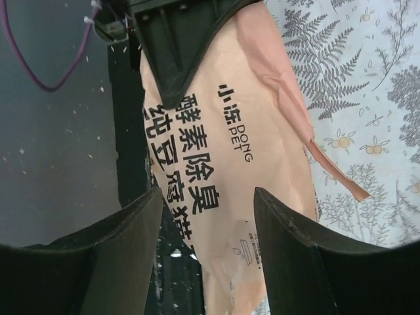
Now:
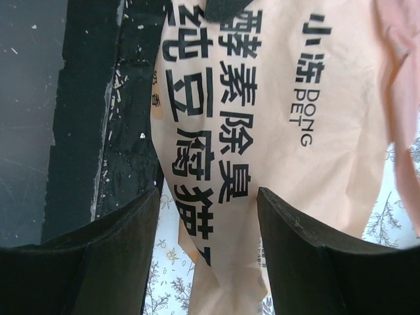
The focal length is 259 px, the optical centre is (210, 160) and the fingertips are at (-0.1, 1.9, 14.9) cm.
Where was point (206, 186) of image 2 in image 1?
[182, 205]
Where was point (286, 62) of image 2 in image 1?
[218, 115]
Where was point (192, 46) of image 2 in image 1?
[163, 126]
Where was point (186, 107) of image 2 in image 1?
[166, 160]
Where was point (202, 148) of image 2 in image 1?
[176, 182]
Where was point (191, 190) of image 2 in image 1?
[176, 209]
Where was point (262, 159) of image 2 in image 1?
[223, 179]
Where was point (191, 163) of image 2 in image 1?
[172, 192]
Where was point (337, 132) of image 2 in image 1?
[267, 146]
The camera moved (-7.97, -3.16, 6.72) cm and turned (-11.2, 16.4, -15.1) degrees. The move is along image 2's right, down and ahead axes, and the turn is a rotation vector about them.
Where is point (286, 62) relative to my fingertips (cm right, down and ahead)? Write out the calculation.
In image 1: (218, 115)
Lens distortion: small
With the camera's turn undone = (218, 115) rotated by (11.2, -16.4, 15.1) degrees = (161, 52)
Disparity in x = 161 - 286 = -125 px
Pixels from centre = 161 - 210 = -49 px
Depth = (focal length × move right - pixels from centre × move ahead) / disparity = (259 × (-7.97) - (-49) × 6.72) / (-125) = (-2064.23 - (-329.28)) / (-125) = -1734.95 / (-125) = 13.9 cm
Right of the camera = (x - centre x) × depth / focal length = (286 - 210) × 13.9 / 259 = 4.1 cm
Down from the camera = (y - centre y) × depth / focal length = (62 - 160) × 13.9 / 259 = -5.3 cm
From the fingertips = (right, down, depth) - fingertips = (4.1, -5.3, 13.9) - (-0.1, 1.9, 14.9) = (4.2, -7.2, -1.0) cm
Is that point where the fingertips would close? no
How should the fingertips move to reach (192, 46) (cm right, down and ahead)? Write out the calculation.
In image 1: (163, 126)
Lens distortion: small
With the camera's turn undone = (163, 126) rotated by (11.2, -16.4, 15.1) degrees = (96, 43)
Disparity in x = 96 - 192 = -96 px
Pixels from centre = 96 - 210 = -114 px
Depth = (focal length × move right - pixels from centre × move ahead) / disparity = (259 × (-7.97) - (-114) × 6.72) / (-96) = (-2064.23 - (-766.08)) / (-96) = -1298.15 / (-96) = 13.5 cm
Right of the camera = (x - centre x) × depth / focal length = (192 - 210) × 13.5 / 259 = -0.9 cm
Down from the camera = (y - centre y) × depth / focal length = (46 - 160) × 13.5 / 259 = -5.9 cm
From the fingertips = (right, down, depth) - fingertips = (-0.9, -5.9, 13.5) - (-0.1, 1.9, 14.9) = (-0.8, -7.8, -1.4) cm
Is that point where the fingertips would close? no
